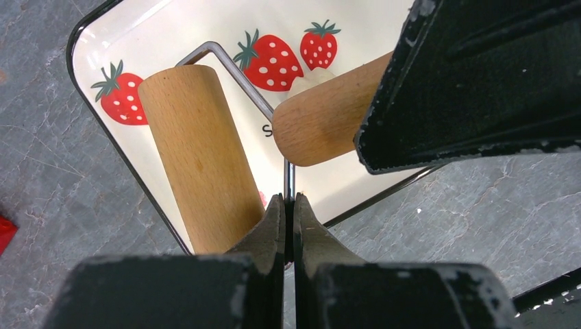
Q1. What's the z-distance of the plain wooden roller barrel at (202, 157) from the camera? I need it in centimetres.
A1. The plain wooden roller barrel at (202, 157) sits about 13.2 centimetres away.

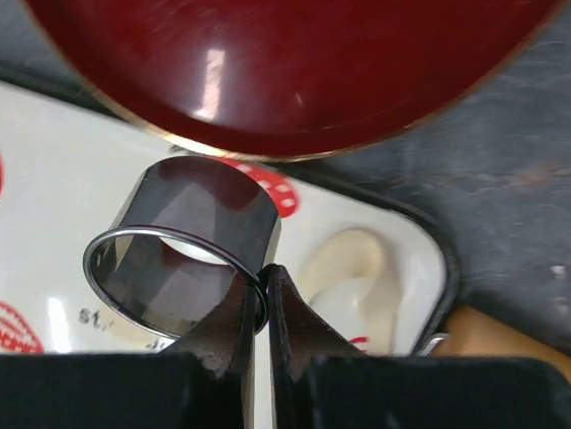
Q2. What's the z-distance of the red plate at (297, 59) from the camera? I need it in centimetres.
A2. The red plate at (297, 59) sits about 23.3 centimetres away.

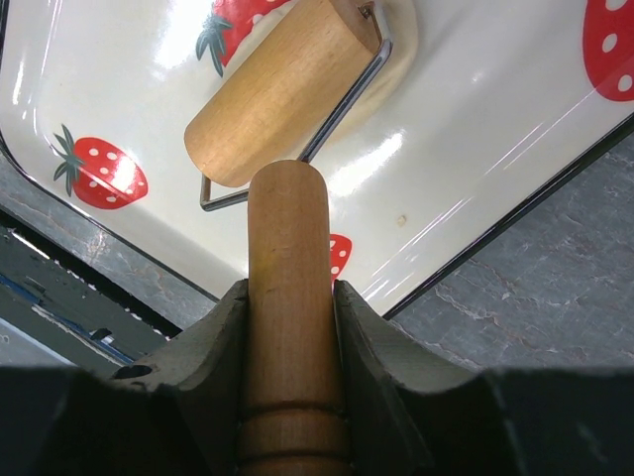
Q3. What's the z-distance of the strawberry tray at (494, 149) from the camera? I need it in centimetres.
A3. The strawberry tray at (494, 149) sits about 20.6 centimetres away.

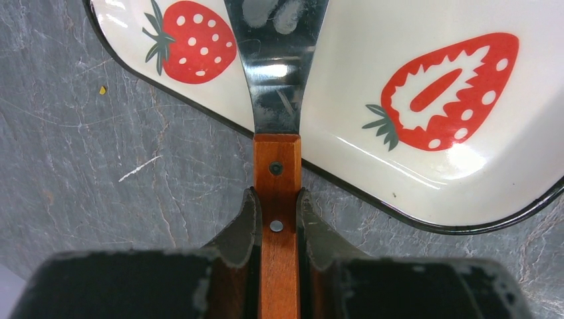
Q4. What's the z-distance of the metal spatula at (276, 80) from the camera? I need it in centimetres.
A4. The metal spatula at (276, 80) sits about 12.3 centimetres away.

